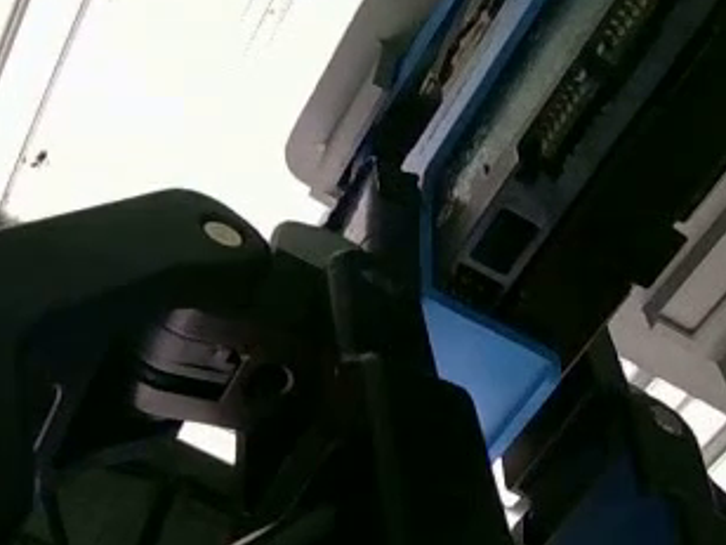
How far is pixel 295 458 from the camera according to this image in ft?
0.340

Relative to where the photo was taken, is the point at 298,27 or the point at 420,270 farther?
the point at 298,27

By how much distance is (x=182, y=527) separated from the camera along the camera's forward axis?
4.534 feet

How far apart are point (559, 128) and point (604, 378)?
0.122 ft

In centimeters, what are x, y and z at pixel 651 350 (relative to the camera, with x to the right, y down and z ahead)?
(9.0, 2.4, 28.7)

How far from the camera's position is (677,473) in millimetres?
113

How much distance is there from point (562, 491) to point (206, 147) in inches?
7.21

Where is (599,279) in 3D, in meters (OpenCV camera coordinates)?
(0.031, 0.001, 0.122)

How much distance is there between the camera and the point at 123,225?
4.12 inches

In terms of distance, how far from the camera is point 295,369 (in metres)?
0.113

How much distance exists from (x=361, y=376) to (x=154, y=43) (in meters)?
0.198

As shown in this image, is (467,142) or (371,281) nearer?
(371,281)

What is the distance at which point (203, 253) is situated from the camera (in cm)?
10.6

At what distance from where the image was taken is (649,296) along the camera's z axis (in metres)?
0.281

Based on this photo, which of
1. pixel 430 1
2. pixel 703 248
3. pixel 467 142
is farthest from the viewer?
pixel 703 248

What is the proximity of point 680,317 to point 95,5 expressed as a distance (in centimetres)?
19.0

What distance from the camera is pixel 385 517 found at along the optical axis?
0.078 metres

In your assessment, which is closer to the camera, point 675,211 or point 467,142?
point 675,211

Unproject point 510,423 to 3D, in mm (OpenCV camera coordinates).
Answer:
(20, 21, 127)

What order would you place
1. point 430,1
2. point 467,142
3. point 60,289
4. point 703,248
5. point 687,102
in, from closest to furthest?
point 60,289 < point 687,102 < point 467,142 < point 430,1 < point 703,248

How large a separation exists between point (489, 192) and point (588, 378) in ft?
0.104

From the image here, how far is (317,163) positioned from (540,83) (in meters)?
0.149

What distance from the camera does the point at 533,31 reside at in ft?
0.464
